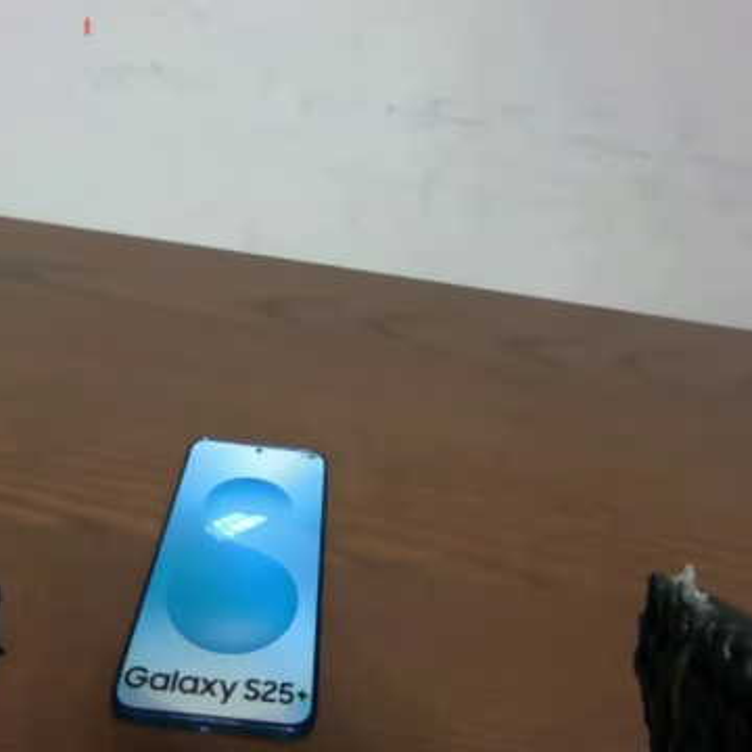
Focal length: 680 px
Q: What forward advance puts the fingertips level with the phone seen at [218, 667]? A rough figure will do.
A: about 0.11 m
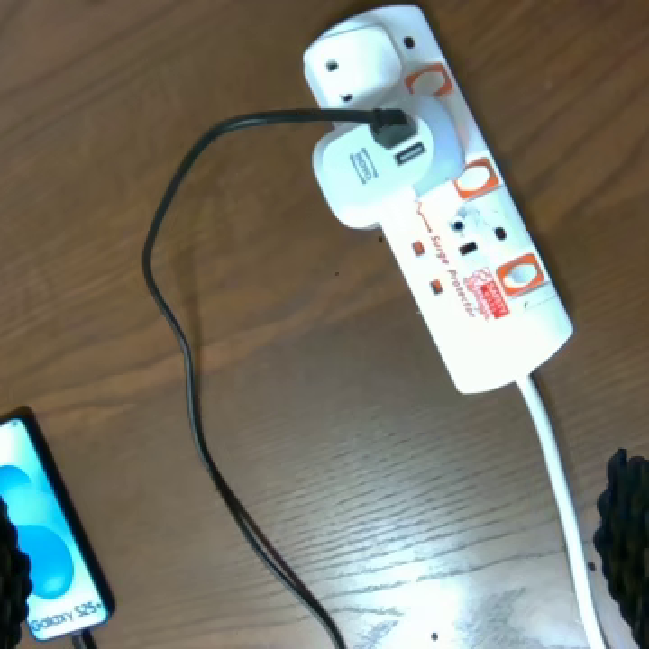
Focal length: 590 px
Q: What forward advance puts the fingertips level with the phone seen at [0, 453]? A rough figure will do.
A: about 0.27 m
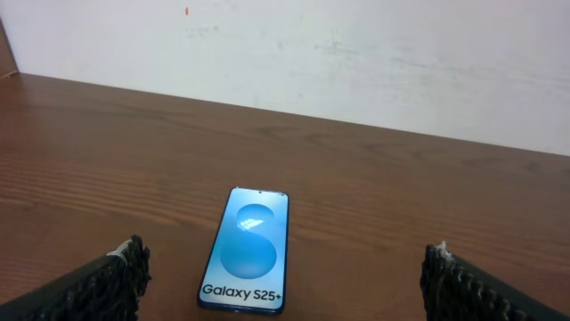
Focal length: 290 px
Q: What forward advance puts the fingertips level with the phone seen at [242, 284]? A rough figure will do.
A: about 0.11 m
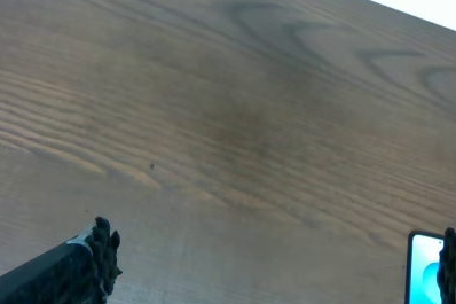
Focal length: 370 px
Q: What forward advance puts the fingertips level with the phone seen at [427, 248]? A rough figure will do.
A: about 0.26 m
